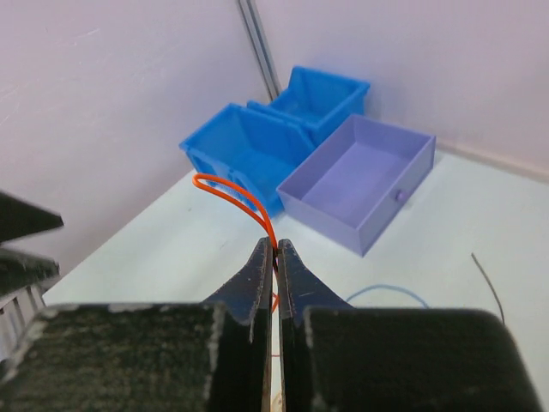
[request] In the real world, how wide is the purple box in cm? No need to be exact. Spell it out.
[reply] eighteen centimetres
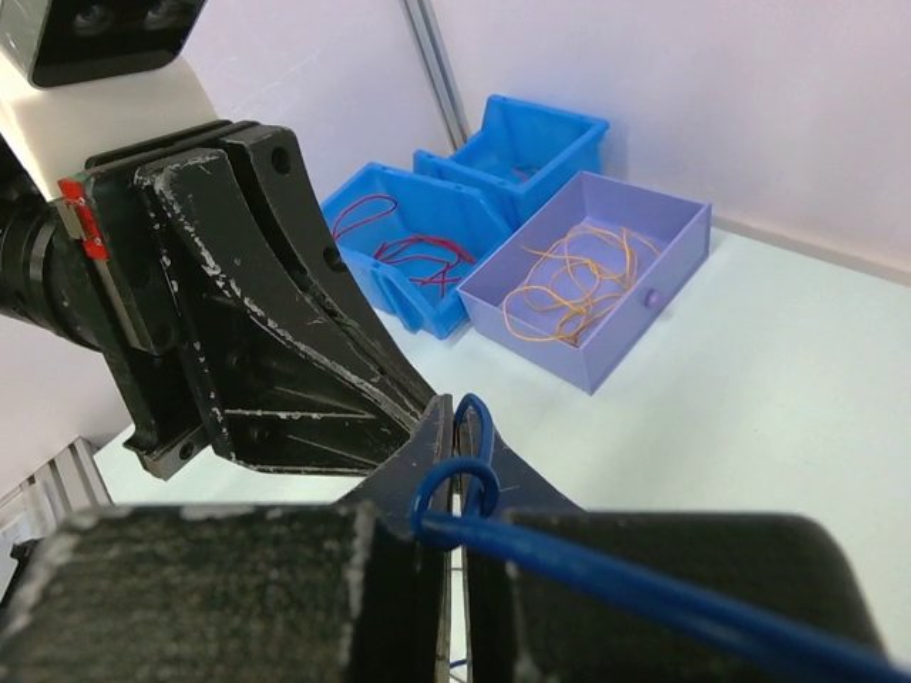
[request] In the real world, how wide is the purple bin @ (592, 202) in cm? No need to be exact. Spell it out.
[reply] twenty-four centimetres
